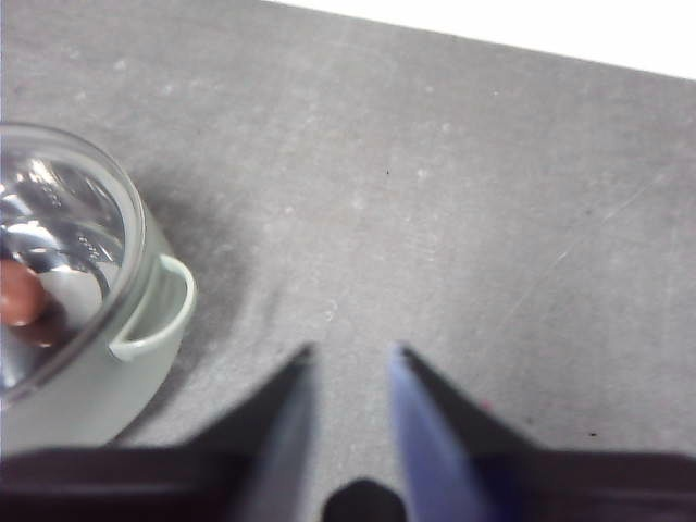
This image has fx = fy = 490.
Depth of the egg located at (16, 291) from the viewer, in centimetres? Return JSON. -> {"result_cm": 35.6}
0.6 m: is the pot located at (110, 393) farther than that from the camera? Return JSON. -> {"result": false}
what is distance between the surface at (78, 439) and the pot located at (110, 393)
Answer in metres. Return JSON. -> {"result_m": 0.039}
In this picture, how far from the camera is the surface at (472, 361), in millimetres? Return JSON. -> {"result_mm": 439}
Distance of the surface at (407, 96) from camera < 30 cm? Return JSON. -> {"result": false}
